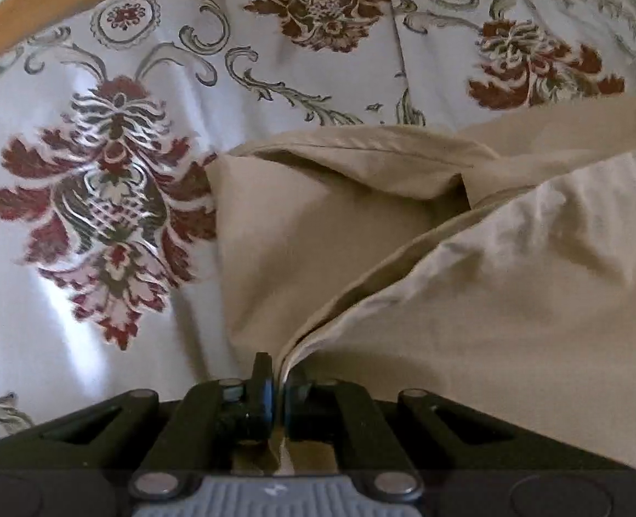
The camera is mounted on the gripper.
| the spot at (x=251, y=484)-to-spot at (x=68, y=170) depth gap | 16.5 centimeters |
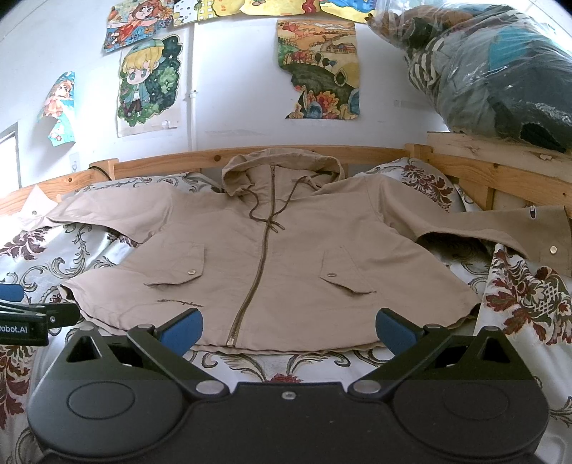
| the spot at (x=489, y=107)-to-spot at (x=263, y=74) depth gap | 37.1 centimeters |
